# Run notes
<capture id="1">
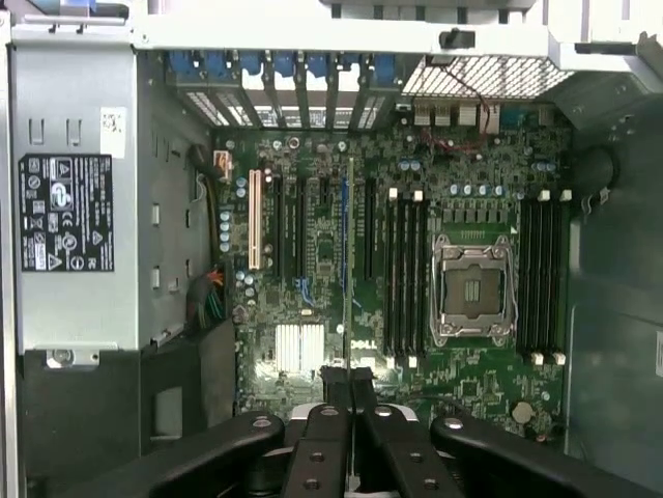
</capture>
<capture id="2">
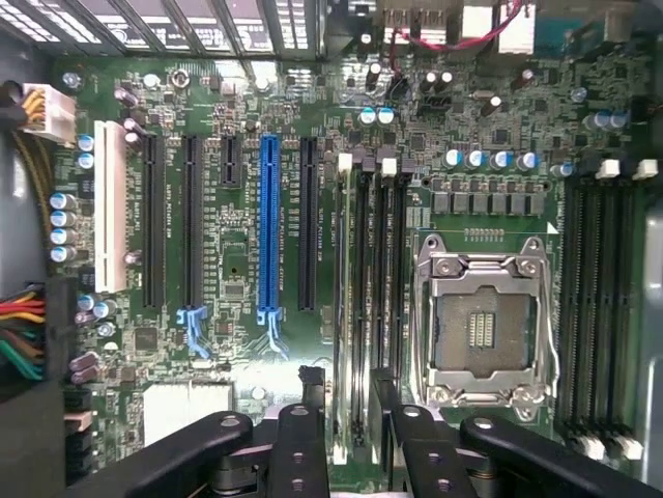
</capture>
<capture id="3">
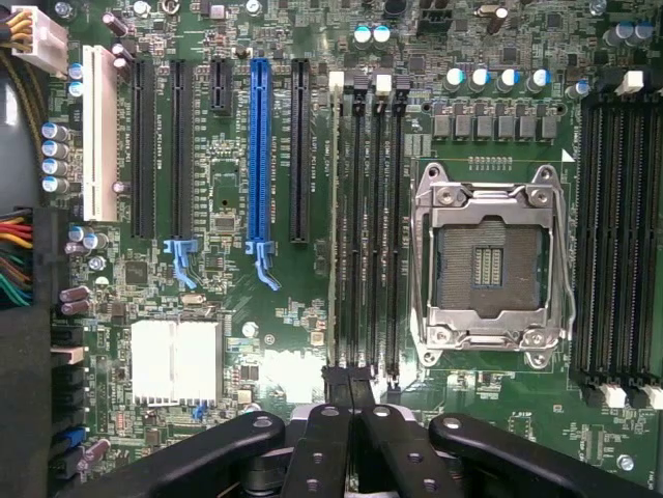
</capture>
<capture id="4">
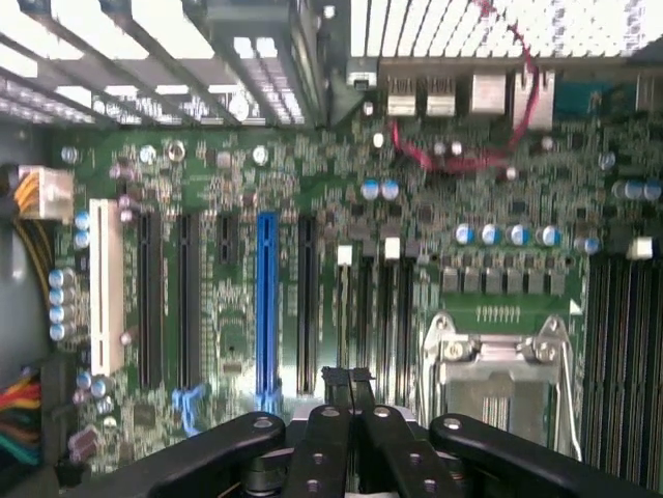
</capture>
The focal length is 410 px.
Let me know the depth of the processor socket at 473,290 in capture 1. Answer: Approximately 375 mm.
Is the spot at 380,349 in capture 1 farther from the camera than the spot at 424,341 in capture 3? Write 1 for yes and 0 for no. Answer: 1
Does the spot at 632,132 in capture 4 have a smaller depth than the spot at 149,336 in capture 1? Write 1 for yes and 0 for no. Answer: 1
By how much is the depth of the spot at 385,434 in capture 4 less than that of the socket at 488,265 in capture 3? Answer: 109 mm.
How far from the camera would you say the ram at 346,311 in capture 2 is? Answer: Approximately 221 mm.
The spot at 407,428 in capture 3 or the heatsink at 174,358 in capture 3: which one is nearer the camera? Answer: The spot at 407,428 in capture 3.
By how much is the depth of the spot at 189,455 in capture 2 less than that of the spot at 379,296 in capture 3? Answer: 125 mm.
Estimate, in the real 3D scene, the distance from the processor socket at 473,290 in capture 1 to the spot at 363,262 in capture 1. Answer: Approximately 104 mm.
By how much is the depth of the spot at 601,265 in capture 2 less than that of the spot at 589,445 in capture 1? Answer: 122 mm.
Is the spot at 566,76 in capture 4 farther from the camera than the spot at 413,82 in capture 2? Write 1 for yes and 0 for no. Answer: 0
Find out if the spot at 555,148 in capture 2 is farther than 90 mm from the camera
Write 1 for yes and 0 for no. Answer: 1
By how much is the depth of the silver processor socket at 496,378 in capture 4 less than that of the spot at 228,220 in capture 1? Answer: 162 mm.
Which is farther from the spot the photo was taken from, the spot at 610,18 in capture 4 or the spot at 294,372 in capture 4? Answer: The spot at 294,372 in capture 4.
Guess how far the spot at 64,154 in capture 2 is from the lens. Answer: Approximately 214 mm.
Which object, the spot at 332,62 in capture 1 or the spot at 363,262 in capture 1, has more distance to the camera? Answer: The spot at 363,262 in capture 1.
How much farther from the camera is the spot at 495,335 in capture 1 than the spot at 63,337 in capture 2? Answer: 168 mm.
